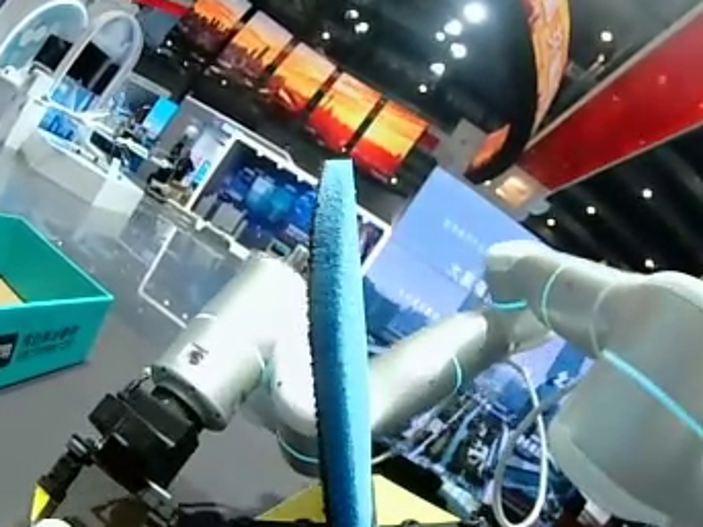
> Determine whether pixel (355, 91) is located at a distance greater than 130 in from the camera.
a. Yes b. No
a
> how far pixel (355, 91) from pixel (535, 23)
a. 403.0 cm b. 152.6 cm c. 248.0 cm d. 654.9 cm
a
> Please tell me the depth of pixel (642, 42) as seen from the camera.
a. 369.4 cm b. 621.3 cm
a
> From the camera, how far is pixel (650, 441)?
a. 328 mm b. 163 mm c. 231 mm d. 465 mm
c
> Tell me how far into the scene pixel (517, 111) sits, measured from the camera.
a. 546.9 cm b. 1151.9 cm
a
